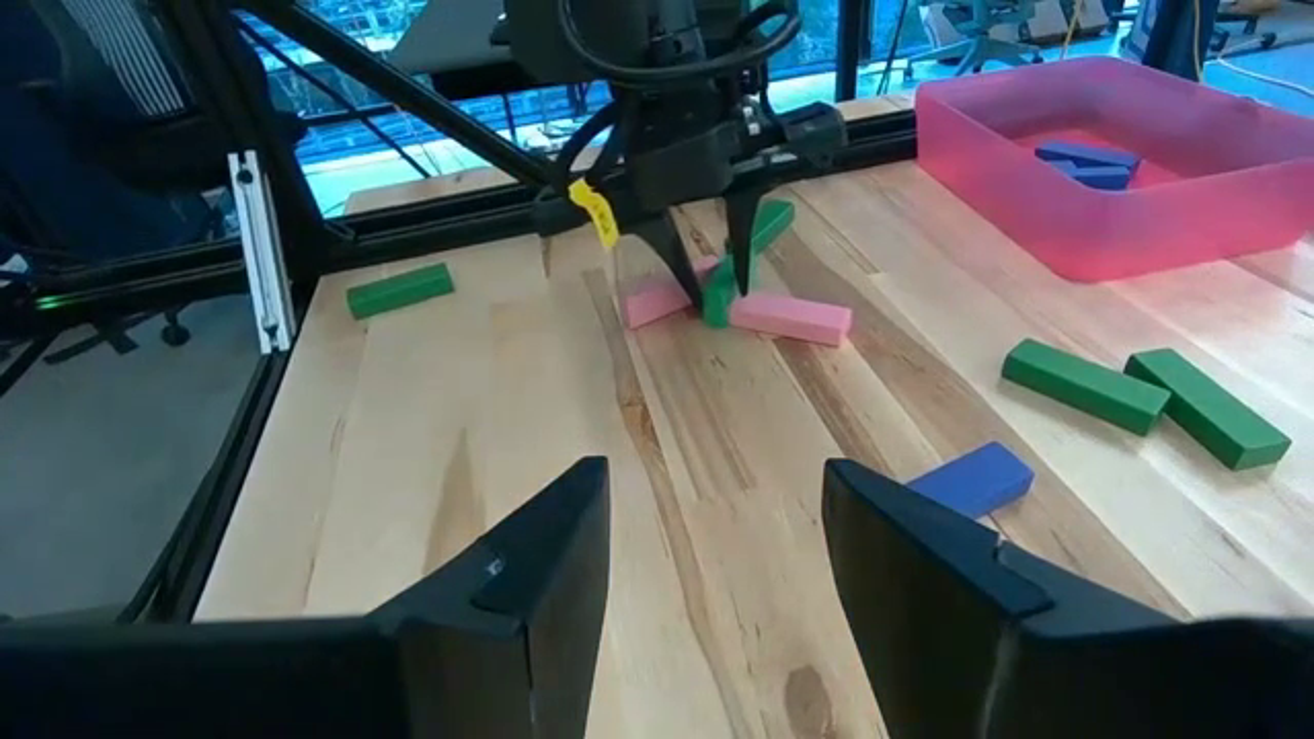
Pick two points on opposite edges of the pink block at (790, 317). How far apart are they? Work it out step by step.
Real size ≈ 7.5 cm
Edges: (731, 306), (848, 328)
Size in pixels = √((848 − 731)² + (328 − 306)²) = 119 px
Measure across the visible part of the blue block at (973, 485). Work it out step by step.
Real size ≈ 2.6 cm
Edges: (960, 458), (987, 511)
Size in pixels = √((987 − 960)² + (511 − 458)²) = 59 px
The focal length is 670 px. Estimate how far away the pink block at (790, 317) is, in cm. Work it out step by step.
Distance from the camera = focal length × real size / size in pixels = 670 × 7.5 / 119 = 42.2 cm
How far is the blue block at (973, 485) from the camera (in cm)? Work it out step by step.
Distance from the camera = focal length × real size / size in pixels = 670 × 2.6 / 59 = 29.5 cm
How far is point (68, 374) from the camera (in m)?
2.075
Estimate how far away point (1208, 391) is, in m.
0.329
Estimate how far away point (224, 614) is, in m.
0.299
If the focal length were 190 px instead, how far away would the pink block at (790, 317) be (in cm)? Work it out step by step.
Distance from the camera = focal length × real size / size in pixels = 190 × 7.5 / 119 = 12.0 cm
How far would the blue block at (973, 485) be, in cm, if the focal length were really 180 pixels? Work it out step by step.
Distance from the camera = focal length × real size / size in pixels = 180 × 2.6 / 59 = 7.9 cm
